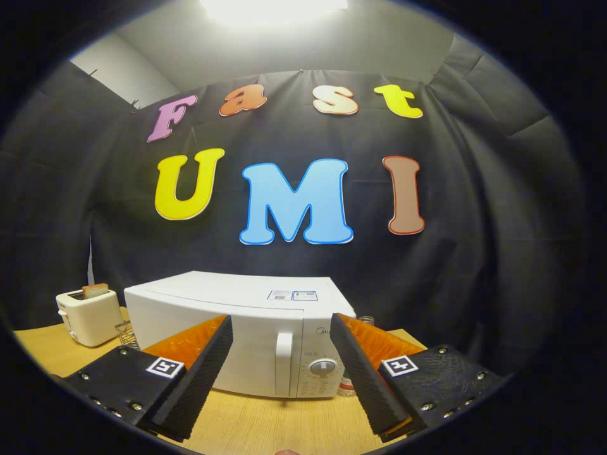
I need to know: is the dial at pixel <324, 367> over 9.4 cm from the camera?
Yes
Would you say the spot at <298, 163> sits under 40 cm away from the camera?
No
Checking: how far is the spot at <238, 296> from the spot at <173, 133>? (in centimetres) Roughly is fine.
~88 cm
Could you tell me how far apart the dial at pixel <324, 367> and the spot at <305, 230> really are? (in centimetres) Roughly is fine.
~45 cm
